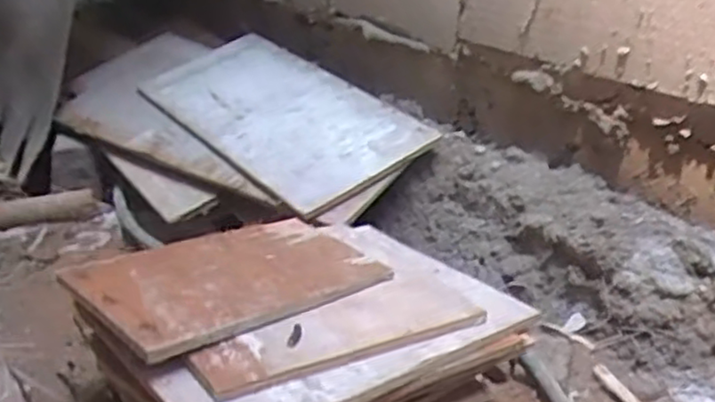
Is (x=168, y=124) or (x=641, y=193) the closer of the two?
(x=641, y=193)

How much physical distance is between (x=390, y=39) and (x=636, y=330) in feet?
2.31

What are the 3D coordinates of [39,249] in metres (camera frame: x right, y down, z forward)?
(-0.615, 0.094, 1.353)

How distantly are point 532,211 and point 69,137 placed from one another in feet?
3.29

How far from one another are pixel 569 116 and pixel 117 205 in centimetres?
95.7

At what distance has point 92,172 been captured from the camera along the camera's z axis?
1.53 m

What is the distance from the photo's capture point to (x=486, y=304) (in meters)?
0.80

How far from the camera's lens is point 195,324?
65.2 centimetres

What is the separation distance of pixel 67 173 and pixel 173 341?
102.2 centimetres

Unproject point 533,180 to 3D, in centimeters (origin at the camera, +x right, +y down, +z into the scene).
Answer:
(29.8, -3.6, 118.9)

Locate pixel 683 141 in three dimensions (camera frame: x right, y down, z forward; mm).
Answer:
(475, -86, 1019)

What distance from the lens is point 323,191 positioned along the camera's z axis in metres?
1.21

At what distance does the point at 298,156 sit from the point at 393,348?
24.85 inches

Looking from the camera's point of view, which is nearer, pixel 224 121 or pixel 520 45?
pixel 520 45

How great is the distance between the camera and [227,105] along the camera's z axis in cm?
149.0

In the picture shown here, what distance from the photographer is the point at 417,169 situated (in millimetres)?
1273

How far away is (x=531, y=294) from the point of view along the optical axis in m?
1.16

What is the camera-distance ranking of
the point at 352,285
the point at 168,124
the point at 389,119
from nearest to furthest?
the point at 352,285
the point at 389,119
the point at 168,124

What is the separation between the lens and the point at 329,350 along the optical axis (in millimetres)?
664

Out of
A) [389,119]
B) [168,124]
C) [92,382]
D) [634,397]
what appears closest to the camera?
[92,382]

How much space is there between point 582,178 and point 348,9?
617mm

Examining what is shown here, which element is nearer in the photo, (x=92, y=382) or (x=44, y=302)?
(x=92, y=382)

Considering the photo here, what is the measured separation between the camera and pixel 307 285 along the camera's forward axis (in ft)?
2.50
